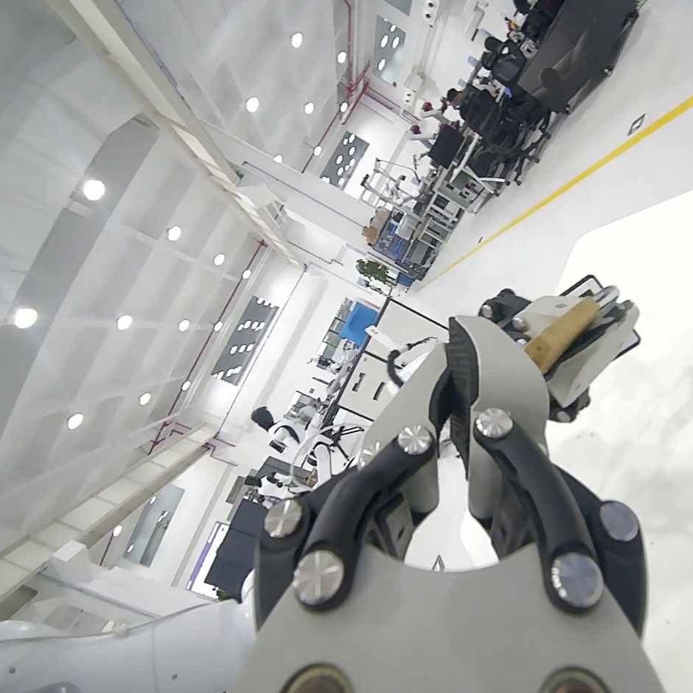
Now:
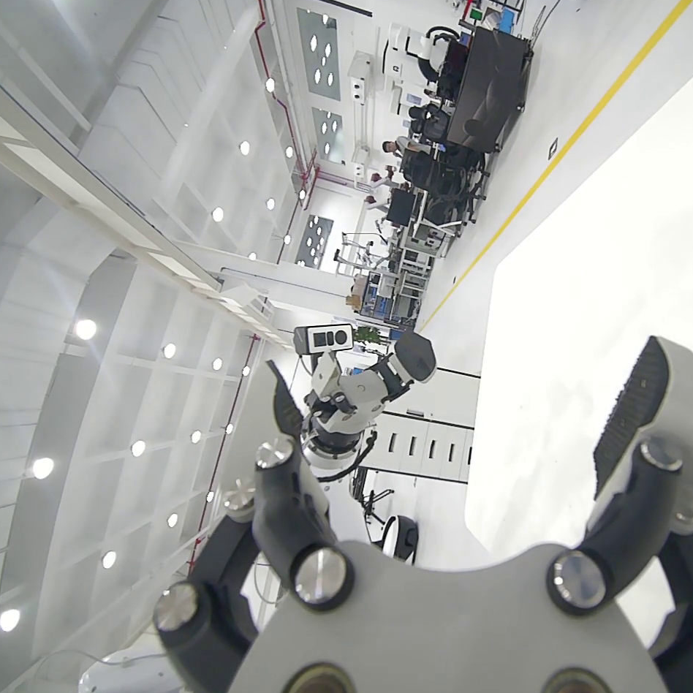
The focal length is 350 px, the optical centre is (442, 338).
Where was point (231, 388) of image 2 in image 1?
[228, 287]
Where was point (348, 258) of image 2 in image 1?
[375, 187]
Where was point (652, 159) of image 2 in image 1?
out of view
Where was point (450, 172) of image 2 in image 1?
[509, 122]
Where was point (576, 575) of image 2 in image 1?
on the gripper
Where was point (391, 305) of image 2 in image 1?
[406, 248]
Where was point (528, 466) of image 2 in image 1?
hidden
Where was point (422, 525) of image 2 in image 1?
hidden
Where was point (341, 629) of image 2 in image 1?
on the gripper
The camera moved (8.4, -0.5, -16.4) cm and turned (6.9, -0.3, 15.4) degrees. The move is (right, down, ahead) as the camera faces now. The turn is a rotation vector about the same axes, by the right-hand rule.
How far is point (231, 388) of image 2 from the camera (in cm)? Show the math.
Same point in image 1: (228, 287)
Lens distortion: too large to triangulate
Estimated depth ~ 708.7 cm
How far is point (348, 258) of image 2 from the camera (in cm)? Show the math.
Same point in image 1: (375, 187)
Lens distortion: small
With the camera's turn undone = (375, 187) rotated by (-6.9, 0.3, -15.4) degrees = (349, 256)
Disparity in y = 256 - 258 = -2 px, too small to triangulate
Estimated depth ~ 719.5 cm
